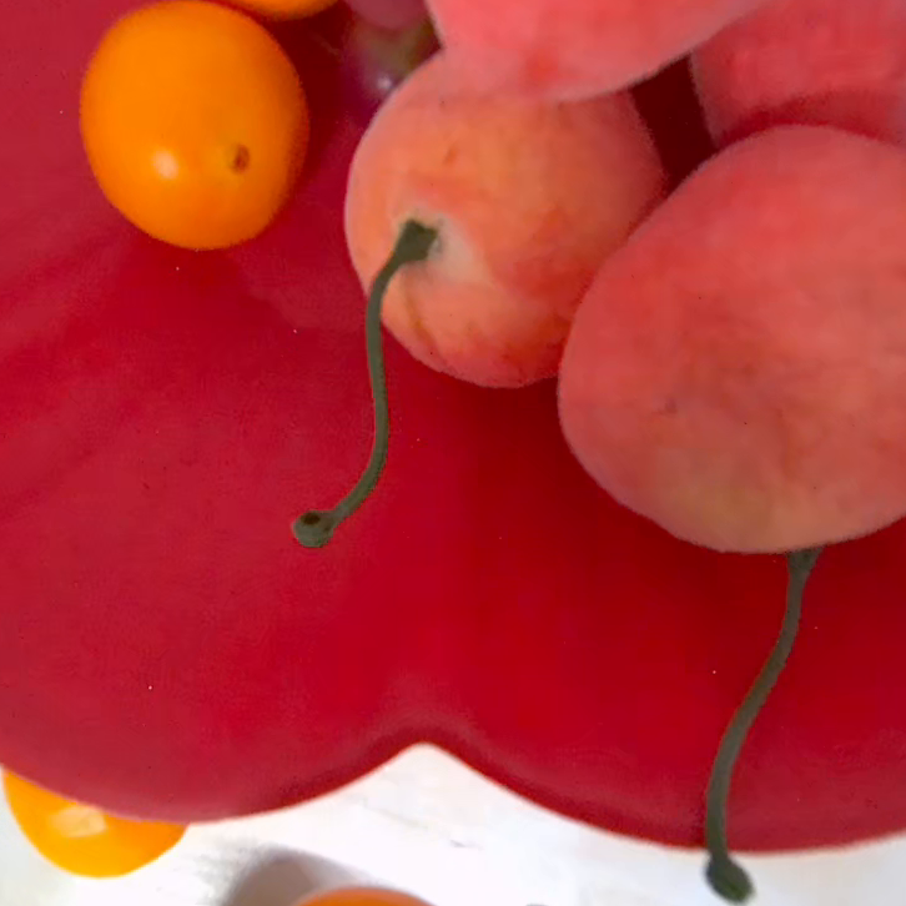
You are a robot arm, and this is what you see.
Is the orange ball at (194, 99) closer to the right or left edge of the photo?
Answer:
left
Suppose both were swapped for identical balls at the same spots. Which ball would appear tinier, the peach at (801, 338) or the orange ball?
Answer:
the orange ball
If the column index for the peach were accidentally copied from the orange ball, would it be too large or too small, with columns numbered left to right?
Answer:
too small
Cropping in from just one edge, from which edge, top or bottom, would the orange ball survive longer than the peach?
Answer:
bottom
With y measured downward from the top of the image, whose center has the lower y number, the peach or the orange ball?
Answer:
the orange ball
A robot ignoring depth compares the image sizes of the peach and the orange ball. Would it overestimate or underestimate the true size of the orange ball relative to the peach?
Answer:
underestimate
